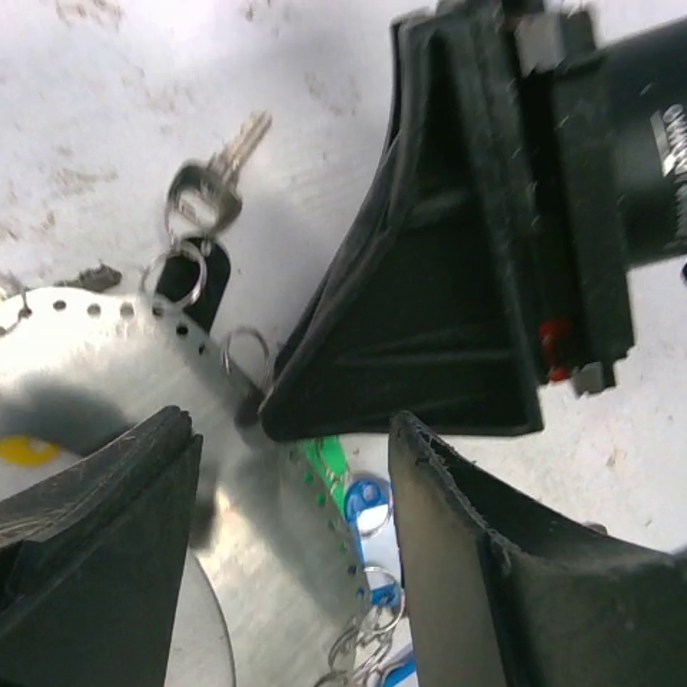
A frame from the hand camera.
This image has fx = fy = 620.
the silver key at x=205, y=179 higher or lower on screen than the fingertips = higher
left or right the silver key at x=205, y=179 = left
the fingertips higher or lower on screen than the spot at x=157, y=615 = higher
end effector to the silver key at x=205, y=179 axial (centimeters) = 10
